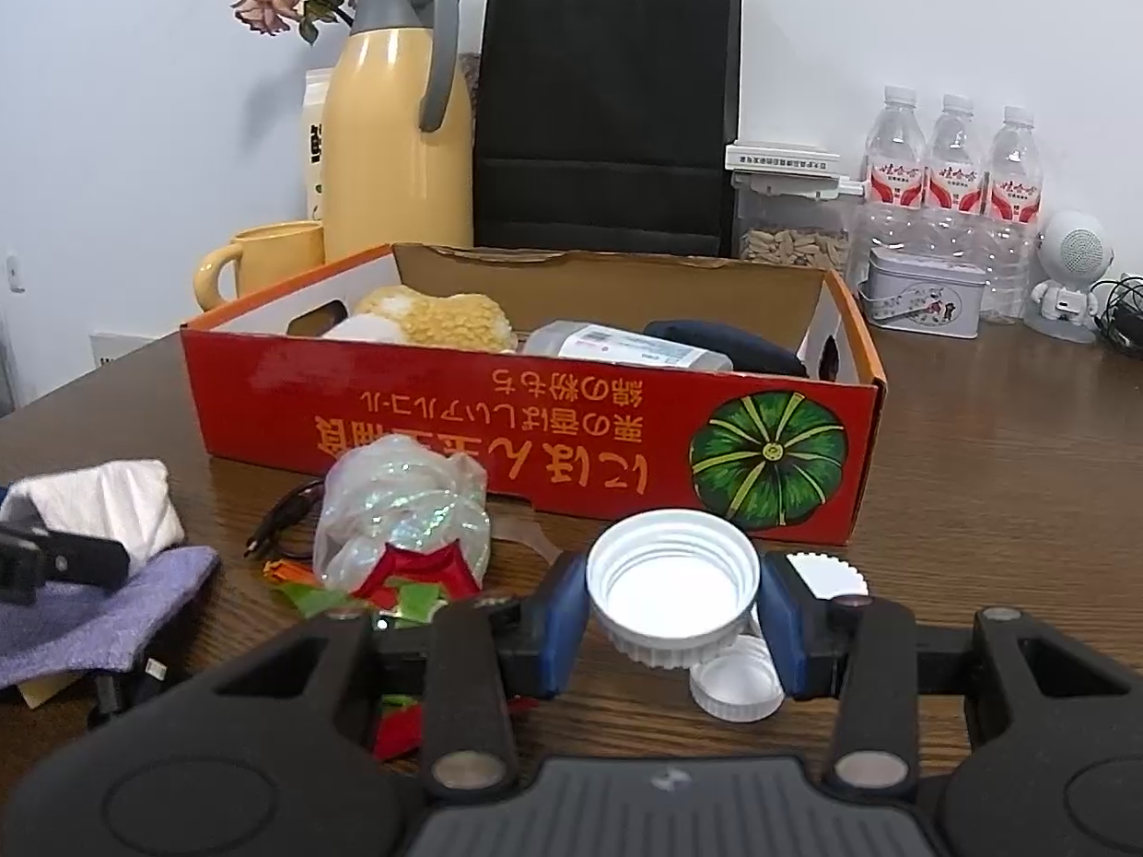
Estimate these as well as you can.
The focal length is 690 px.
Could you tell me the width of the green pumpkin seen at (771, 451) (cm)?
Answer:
The width of the green pumpkin seen at (771, 451) is 5.9 cm.
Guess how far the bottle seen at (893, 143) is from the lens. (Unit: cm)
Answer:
Relative to the camera, the bottle seen at (893, 143) sits at a depth of 63.4 cm.
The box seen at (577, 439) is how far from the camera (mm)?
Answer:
The range from the camera to the box seen at (577, 439) is 263 mm.
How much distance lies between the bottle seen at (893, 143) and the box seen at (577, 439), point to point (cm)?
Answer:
Measured in 3D, the distance from the bottle seen at (893, 143) to the box seen at (577, 439) is 53.3 cm.
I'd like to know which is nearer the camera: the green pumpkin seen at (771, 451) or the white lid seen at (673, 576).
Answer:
Depth-wise, of the green pumpkin seen at (771, 451) and the white lid seen at (673, 576), the nearer is the white lid.
